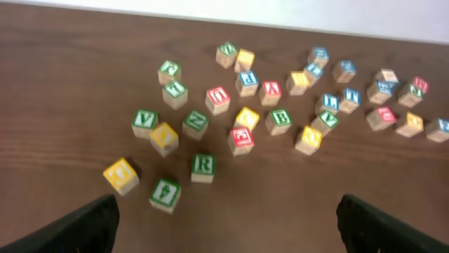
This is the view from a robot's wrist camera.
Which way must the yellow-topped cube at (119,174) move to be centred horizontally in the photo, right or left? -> right
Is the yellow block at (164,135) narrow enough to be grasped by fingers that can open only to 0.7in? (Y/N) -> N
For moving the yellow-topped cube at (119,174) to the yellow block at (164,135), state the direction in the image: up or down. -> up
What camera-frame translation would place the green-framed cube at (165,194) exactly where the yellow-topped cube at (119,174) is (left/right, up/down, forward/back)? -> left by 2.3in / up by 0.9in / forward by 0.1in
